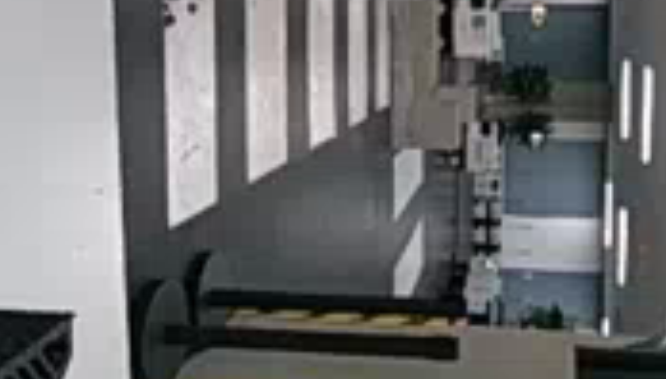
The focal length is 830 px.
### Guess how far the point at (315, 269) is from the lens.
14.6 feet.

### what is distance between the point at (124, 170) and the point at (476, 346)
4.5 feet.

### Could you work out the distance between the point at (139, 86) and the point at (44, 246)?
6.0 feet.

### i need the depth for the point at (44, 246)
1.9 feet.

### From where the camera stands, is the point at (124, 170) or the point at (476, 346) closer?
The point at (124, 170).

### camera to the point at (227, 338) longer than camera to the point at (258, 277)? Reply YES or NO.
NO.

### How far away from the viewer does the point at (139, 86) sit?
7.7 feet.

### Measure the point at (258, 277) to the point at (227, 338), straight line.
3.4 feet.

